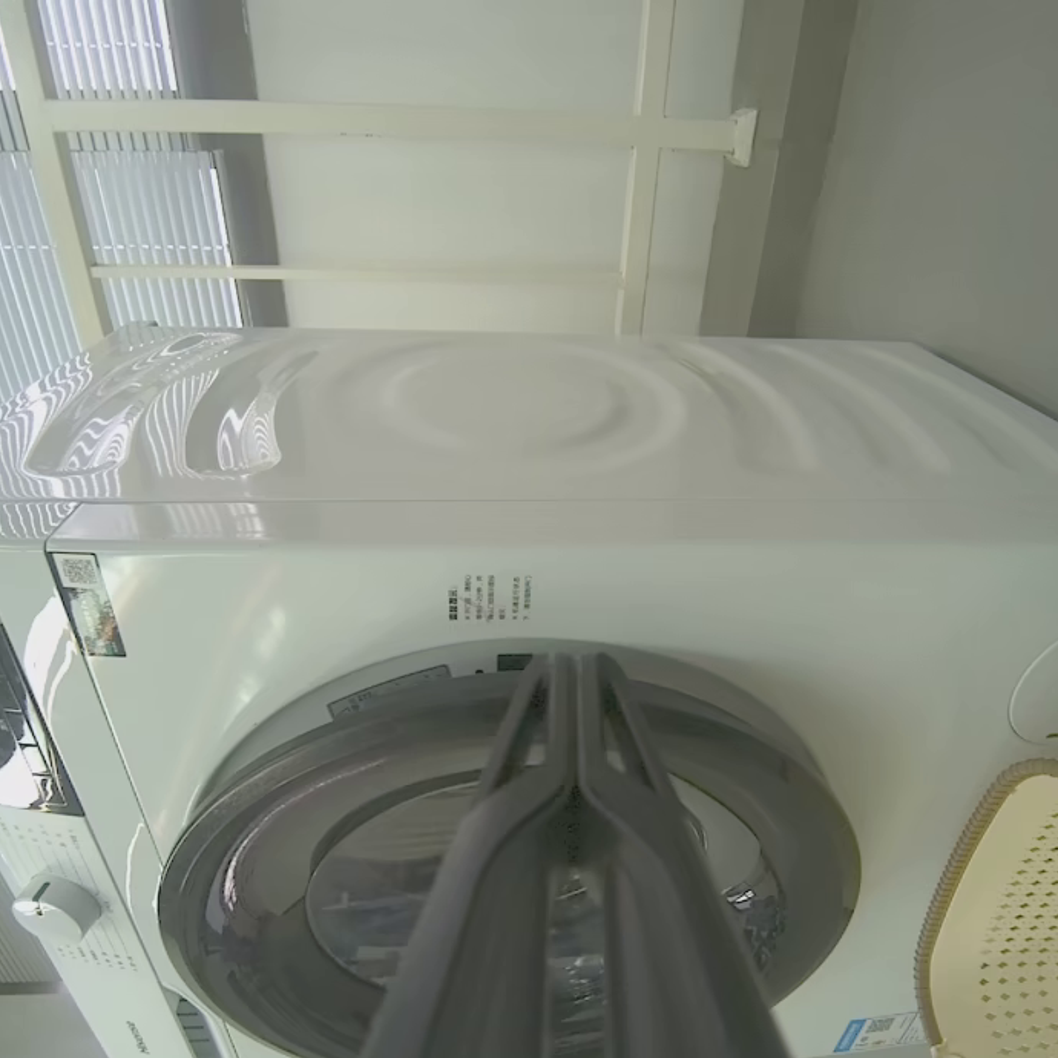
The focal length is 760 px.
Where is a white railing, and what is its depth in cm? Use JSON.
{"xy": [647, 128], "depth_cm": 115.1}
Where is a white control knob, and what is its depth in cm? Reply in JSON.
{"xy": [54, 906], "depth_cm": 58.6}
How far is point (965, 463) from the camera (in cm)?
53.6
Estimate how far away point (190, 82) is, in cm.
111.6
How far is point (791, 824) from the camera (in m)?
0.484
